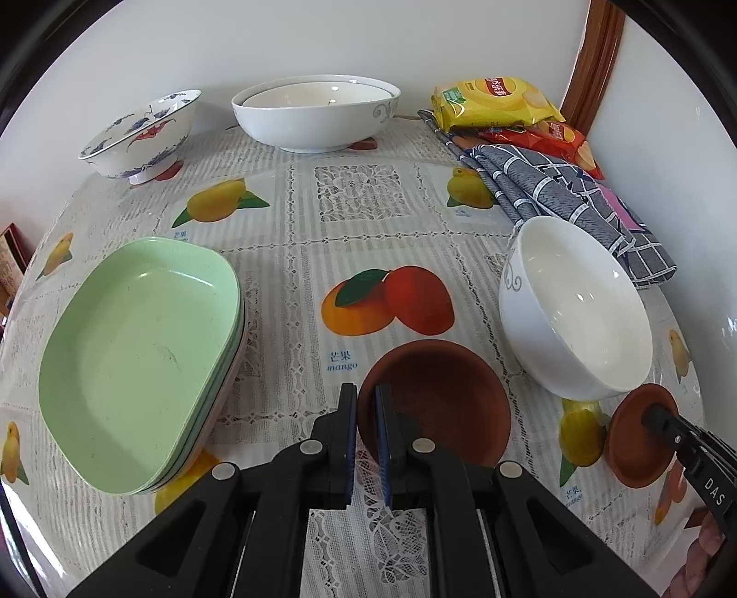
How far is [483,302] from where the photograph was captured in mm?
185

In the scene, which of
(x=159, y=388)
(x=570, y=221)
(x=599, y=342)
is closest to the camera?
(x=159, y=388)

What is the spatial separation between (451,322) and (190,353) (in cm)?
15.7

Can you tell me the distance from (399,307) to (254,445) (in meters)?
0.117

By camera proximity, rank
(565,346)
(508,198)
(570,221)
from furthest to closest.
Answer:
(508,198) → (570,221) → (565,346)

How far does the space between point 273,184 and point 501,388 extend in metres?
0.241

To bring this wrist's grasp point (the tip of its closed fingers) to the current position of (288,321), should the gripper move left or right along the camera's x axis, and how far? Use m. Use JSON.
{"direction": "left", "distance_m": 0.045}

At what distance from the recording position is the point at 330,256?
19.4 centimetres

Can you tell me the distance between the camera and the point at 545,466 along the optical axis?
12.9 centimetres

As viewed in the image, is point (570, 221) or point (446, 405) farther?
point (570, 221)

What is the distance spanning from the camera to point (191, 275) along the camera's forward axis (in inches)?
5.90

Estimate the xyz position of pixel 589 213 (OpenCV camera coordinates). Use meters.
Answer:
(0.186, -0.088, 0.166)

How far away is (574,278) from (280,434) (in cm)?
22.0

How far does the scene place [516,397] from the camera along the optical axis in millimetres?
152

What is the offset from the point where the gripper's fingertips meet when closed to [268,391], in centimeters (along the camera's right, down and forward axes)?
(-5.1, 0.4, 1.4)

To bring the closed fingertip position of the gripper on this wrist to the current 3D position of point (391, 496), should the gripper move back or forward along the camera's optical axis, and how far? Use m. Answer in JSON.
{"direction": "back", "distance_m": 0.065}

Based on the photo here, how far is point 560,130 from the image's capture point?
29.0 centimetres

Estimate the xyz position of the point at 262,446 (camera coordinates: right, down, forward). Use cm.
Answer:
(-5.2, 6.5, 12.9)

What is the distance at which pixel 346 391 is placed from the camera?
109mm

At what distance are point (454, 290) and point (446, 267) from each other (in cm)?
2.1

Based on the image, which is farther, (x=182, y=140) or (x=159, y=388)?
(x=182, y=140)

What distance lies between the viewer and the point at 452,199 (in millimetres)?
244

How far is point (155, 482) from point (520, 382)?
0.202 m

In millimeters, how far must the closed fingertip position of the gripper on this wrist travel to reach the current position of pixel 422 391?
31

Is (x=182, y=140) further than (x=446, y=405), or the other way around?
(x=182, y=140)

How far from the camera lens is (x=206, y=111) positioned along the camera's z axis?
298mm

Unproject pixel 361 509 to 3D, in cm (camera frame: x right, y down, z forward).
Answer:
(-0.1, 9.2, 11.6)
